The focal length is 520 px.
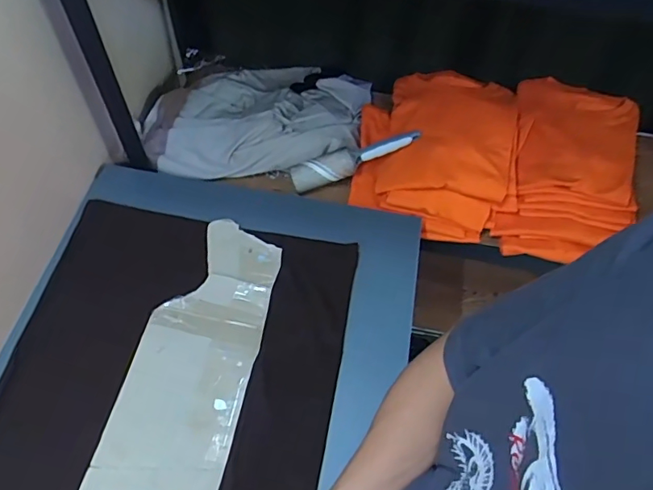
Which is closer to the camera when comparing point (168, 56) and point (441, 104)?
point (441, 104)

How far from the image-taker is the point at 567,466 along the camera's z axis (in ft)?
1.01

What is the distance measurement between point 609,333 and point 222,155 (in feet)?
2.26

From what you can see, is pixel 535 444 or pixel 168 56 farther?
pixel 168 56

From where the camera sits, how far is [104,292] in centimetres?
78.2

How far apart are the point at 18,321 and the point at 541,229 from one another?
0.78 metres

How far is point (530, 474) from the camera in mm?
340

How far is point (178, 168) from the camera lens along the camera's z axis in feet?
2.84

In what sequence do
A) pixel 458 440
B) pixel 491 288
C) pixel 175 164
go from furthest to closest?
pixel 491 288
pixel 175 164
pixel 458 440

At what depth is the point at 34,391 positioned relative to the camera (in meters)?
0.72

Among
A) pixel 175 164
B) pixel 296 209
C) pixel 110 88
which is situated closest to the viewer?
pixel 110 88

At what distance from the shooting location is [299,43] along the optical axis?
982 millimetres

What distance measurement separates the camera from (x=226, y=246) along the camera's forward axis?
0.75m

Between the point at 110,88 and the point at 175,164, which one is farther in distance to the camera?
the point at 175,164

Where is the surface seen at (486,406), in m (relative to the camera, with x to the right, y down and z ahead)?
(0.131, 0.132, 0.423)

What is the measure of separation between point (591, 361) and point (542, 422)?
5.4 centimetres

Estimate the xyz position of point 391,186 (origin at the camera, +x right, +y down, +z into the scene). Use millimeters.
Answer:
(104, -94, 833)

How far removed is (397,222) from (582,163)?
11.92 inches

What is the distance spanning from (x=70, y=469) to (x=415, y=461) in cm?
50.9

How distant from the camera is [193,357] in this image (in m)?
0.67

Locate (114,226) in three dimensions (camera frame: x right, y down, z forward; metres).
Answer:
(-0.316, -0.028, 0.773)

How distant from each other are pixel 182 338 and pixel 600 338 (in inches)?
19.88

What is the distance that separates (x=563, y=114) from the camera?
856mm
